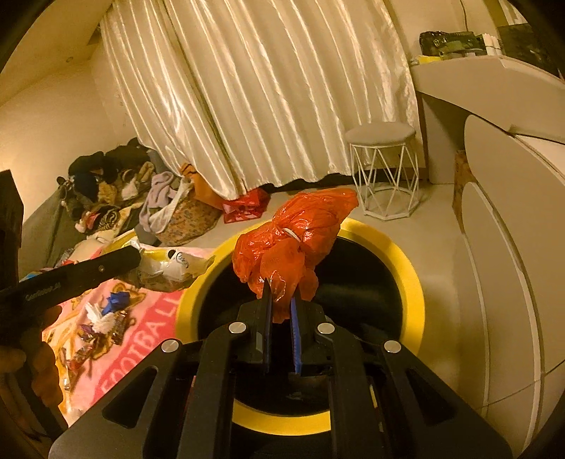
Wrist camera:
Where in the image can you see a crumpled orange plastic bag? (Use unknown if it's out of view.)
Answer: x=300, y=237
